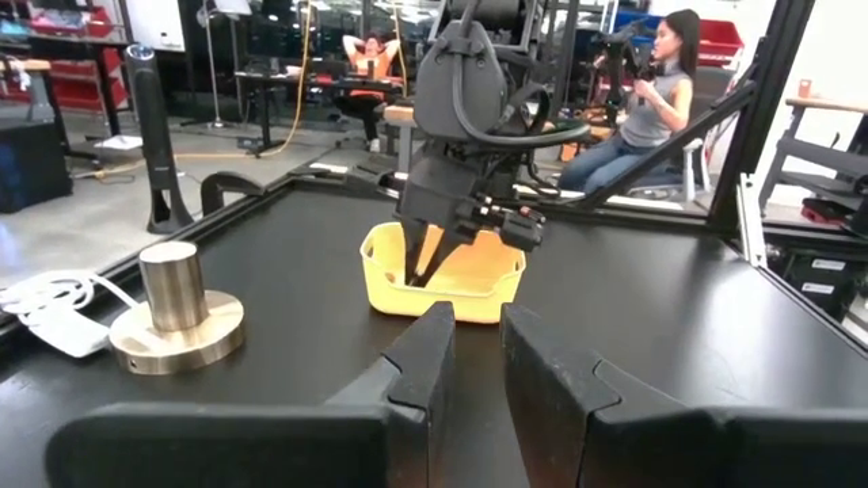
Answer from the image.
how far till the fingertips are even with the yellow tray at (475,282)
Tell me briefly.
Answer: Around 40.1 cm forward.
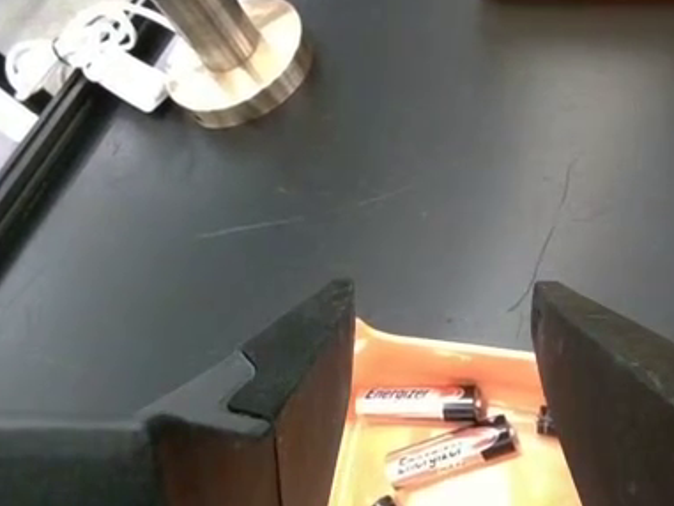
how far till the fingertips are even with the orange tray at (519,489)
Tell me briefly.
Answer: Around 7.9 cm forward.
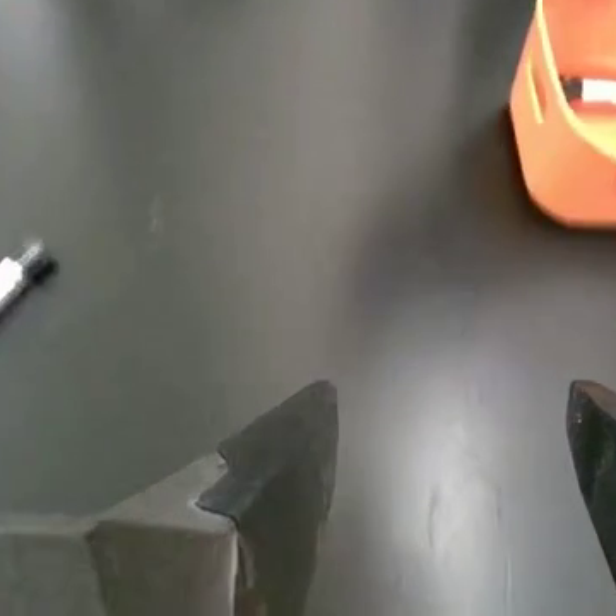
how far till the fingertips are even with the small battery at (21,271)
Tell me briefly.
Answer: Around 10.4 cm forward.
